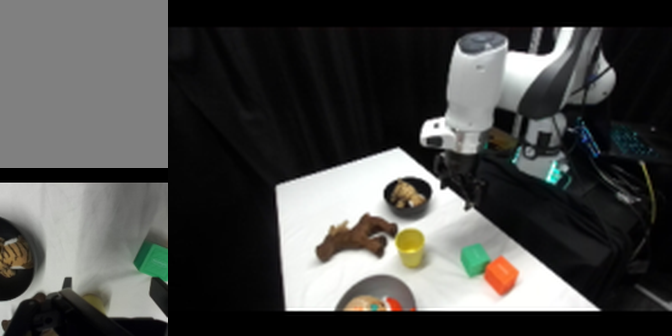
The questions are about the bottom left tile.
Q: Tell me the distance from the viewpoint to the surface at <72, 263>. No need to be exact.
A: 33cm
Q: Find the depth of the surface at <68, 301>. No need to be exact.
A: 9cm
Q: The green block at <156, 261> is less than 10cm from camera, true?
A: no
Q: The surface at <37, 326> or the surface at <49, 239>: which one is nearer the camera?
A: the surface at <37, 326>
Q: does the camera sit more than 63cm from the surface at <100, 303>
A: no
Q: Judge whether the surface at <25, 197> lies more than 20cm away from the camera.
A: yes
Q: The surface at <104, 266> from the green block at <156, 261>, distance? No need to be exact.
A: 11cm
